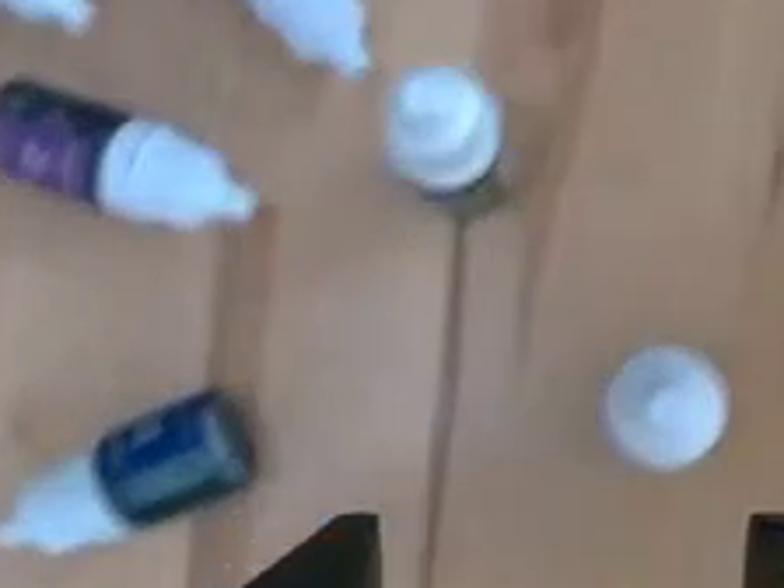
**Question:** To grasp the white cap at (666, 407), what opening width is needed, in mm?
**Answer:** 18

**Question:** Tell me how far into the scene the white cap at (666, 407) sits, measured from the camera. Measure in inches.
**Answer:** 6.3

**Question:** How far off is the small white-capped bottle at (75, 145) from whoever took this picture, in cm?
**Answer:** 19.7

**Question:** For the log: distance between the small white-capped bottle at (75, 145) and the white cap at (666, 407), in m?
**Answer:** 0.113

